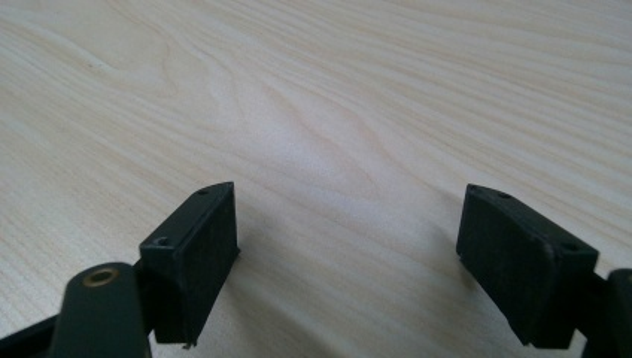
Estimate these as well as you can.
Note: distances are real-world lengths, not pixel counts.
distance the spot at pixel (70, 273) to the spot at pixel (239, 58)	4.2 inches
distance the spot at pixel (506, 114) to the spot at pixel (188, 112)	5.1 inches
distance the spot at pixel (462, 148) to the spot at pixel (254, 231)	3.3 inches
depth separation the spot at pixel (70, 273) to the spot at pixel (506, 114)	1.2 inches
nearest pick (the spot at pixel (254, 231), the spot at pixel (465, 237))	the spot at pixel (465, 237)
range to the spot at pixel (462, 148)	4.9 inches
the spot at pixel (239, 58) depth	5.9 inches
